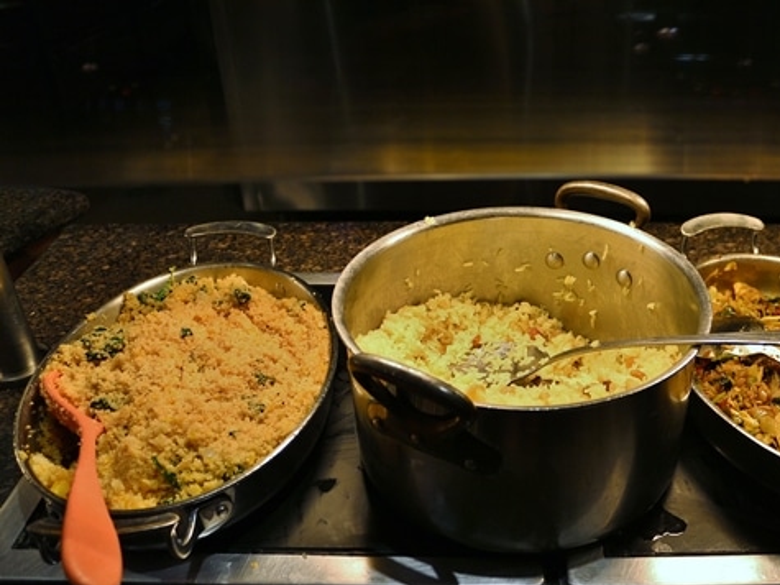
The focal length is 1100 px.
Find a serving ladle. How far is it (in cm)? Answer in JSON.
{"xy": [716, 337], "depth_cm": 79.3}
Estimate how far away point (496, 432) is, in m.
0.748
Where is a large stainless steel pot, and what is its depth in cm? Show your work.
Position in the image: (503, 442)
Edges: (467, 544), (588, 183)
Size in pixels = √((588 - 467)² + (544 - 183)²) = 381 px
True size ≈ 28.3 cm
Depth = focal length × true size / size in pixels = 1100 × 28.3 / 381 = 81.7 cm
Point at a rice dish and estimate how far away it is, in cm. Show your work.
Position in the image: (503, 342)
Edges: (358, 336), (664, 372)
Size in pixels = √((664 - 358)² + (372 - 336)²) = 308 px
True size ≈ 26.6 cm
Depth = focal length × true size / size in pixels = 1100 × 26.6 / 308 = 95.0 cm
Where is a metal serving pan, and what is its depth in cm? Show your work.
Position in the image: (234, 492)
Edges: (56, 557), (289, 275)
Size in pixels = √((289 - 56)² + (557 - 275)²) = 366 px
True size ≈ 27.4 cm
Depth = focal length × true size / size in pixels = 1100 × 27.4 / 366 = 82.3 cm
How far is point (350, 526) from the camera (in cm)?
86.3
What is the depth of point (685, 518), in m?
0.868
